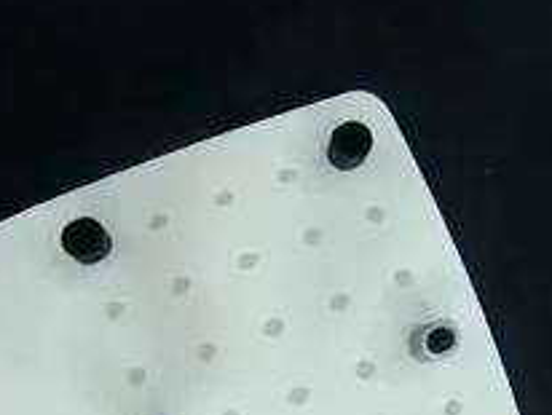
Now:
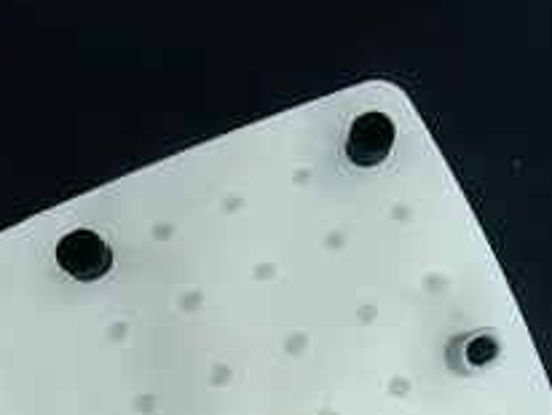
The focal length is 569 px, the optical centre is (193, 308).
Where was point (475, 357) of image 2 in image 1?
[435, 345]
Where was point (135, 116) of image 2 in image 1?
[135, 114]
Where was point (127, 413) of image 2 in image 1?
[120, 384]
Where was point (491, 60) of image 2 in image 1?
[470, 73]
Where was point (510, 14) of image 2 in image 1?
[491, 29]
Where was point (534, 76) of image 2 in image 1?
[510, 89]
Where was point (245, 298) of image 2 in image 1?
[230, 285]
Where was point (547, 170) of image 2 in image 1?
[516, 177]
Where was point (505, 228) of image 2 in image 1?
[471, 230]
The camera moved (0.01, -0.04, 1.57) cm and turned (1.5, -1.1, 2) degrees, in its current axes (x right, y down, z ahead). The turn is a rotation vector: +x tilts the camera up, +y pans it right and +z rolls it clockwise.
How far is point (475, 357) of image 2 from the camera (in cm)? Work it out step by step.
In image 1: (435, 345)
Lens distortion: too large to triangulate
Estimated depth: about 12.3 cm
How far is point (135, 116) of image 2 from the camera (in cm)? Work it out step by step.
In image 1: (135, 114)
Lens distortion: too large to triangulate
Estimated depth: about 16.1 cm
